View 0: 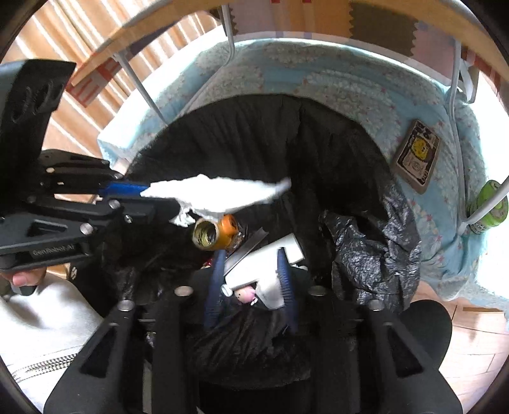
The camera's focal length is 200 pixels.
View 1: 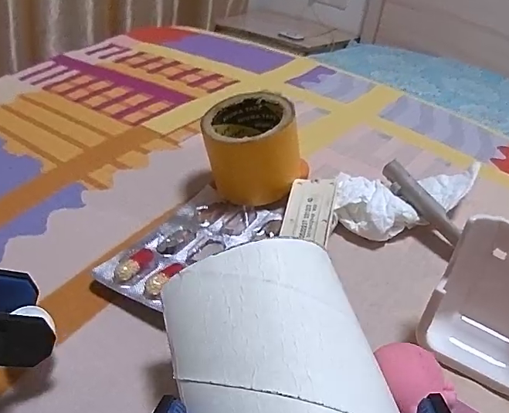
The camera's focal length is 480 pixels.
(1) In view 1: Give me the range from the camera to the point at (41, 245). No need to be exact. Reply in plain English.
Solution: 9 inches.
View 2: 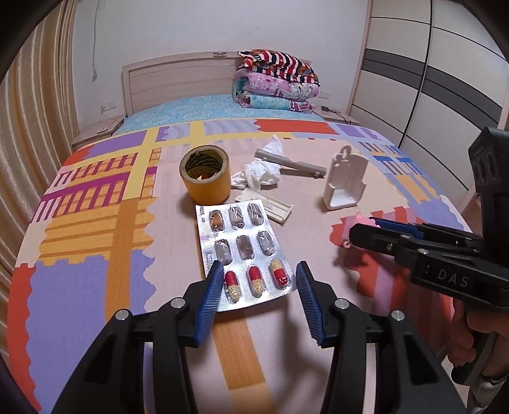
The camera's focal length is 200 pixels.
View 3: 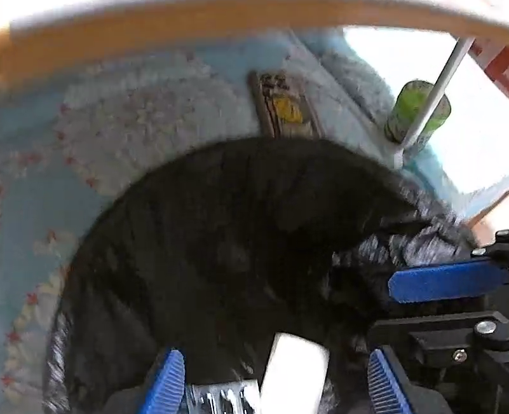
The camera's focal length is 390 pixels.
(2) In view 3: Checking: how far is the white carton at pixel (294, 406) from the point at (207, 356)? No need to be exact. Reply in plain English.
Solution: Approximately 3 inches.
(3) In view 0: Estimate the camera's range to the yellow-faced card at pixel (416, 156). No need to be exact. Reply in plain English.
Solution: 9 inches, roughly.
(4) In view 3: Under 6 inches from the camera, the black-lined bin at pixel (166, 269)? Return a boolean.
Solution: False
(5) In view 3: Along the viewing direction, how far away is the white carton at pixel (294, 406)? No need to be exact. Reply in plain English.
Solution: Looks like 10 inches.
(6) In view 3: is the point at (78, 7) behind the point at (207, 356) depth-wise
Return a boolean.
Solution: False
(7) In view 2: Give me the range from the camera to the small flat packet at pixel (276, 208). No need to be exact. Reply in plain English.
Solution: Around 8 inches.
